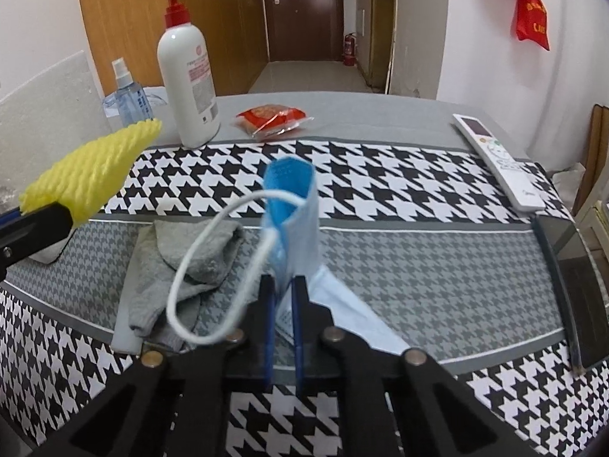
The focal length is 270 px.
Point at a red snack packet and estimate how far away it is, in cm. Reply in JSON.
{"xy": [263, 121], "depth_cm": 29.2}
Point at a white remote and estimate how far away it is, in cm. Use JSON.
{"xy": [482, 145], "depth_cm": 24.6}
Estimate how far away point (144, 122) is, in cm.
14.5
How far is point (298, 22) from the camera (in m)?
2.863
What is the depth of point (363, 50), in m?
2.511
